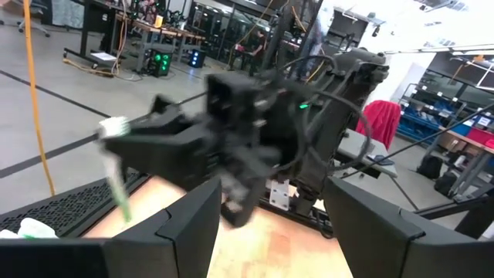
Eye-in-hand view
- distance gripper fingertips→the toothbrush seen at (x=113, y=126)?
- 0.137 meters.
